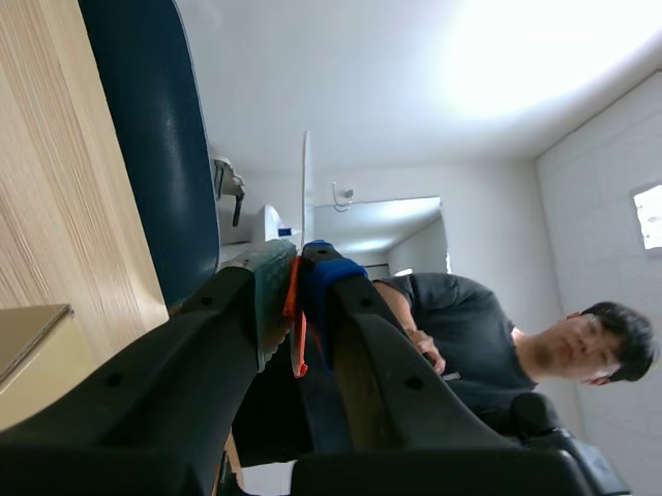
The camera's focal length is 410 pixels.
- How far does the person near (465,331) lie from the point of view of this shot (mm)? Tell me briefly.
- Somewhere near 1119 millimeters.
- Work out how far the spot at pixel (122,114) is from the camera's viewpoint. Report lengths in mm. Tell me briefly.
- Depth: 472 millimeters.
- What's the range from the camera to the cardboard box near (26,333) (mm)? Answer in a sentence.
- Its depth is about 155 millimeters.
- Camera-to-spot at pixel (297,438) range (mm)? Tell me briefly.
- Close to 1114 millimeters.
